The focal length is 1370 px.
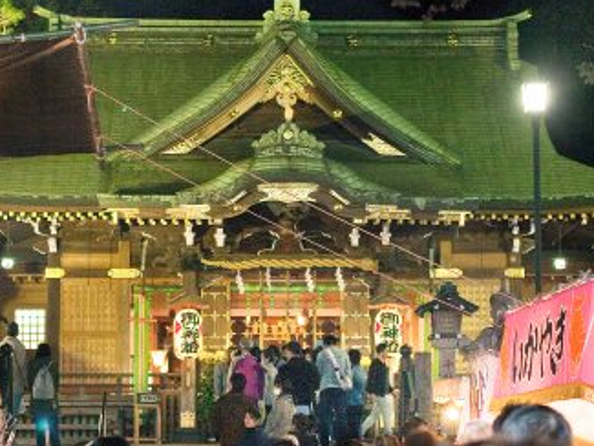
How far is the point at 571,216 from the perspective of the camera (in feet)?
87.6

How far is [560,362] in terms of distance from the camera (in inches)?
368

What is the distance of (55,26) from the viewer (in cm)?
3064

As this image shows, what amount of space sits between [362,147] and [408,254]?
2748 mm

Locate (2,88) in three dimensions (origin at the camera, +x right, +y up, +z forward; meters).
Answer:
(-2.01, 0.92, 9.43)

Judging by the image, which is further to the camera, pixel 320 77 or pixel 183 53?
pixel 183 53

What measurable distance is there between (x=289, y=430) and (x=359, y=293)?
8062 millimetres

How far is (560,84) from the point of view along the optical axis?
42.0 m

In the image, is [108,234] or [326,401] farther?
[108,234]

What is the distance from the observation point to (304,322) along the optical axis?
28.1m

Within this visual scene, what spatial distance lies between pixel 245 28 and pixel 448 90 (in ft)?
16.1

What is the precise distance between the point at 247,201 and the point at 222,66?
7302mm

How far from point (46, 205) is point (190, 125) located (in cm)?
317

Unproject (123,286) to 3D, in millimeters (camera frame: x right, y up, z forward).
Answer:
(-3400, -1234, 26792)

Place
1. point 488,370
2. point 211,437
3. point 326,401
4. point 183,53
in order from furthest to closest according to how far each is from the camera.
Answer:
point 183,53 > point 211,437 > point 326,401 > point 488,370

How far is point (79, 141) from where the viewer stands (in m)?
10.9

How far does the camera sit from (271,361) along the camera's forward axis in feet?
79.6

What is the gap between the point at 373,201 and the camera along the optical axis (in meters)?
25.3

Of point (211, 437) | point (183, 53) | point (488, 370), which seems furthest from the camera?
point (183, 53)

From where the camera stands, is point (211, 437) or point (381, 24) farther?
point (381, 24)

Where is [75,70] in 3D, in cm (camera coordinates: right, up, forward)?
(-148, 102, 926)

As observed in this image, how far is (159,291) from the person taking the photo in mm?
27758

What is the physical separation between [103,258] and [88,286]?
2.03 feet
